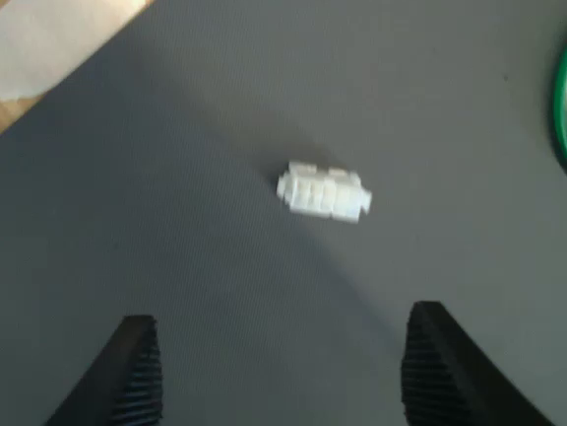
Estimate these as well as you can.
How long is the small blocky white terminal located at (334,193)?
roughly 3.1 cm
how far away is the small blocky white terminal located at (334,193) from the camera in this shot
roughly 19.3 cm
